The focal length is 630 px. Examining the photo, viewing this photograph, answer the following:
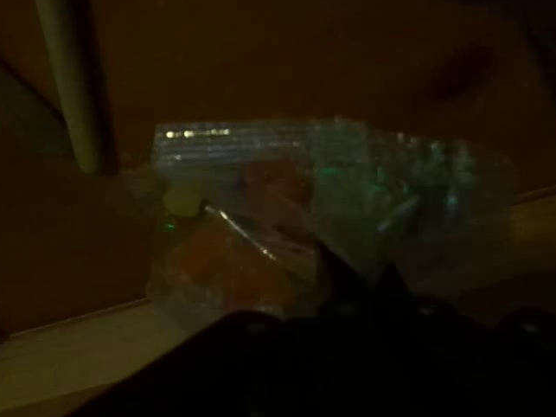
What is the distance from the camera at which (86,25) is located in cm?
22.5

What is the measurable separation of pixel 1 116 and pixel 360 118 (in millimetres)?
145

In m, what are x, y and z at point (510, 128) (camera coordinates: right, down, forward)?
(0.100, -0.035, 0.282)

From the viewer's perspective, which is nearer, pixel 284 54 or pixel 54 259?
pixel 284 54

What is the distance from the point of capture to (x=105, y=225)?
0.290 metres

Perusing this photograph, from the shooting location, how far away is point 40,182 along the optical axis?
0.885 feet

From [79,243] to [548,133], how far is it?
0.717 ft

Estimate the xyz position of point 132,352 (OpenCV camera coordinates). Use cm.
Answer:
(-7.0, 6.9, 30.2)

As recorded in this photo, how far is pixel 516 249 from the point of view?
0.302m

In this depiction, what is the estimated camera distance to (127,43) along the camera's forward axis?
0.761 feet

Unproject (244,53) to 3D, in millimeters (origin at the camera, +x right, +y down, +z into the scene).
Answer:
(-13, -59, 241)

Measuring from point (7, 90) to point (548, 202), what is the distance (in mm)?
246

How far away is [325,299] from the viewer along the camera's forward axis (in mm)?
147

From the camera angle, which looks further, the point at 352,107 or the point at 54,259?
the point at 54,259

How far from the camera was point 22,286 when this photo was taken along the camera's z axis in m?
0.310

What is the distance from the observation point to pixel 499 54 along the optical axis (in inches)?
10.04

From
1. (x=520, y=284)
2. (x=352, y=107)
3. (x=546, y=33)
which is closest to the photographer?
(x=546, y=33)

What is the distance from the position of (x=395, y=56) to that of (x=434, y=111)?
0.111ft

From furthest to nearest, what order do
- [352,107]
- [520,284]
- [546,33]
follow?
[520,284], [352,107], [546,33]

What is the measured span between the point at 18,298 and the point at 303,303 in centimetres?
20.5

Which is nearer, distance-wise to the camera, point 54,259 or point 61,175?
point 61,175

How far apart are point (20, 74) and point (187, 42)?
0.065 metres

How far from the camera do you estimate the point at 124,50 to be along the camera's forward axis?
0.233 m
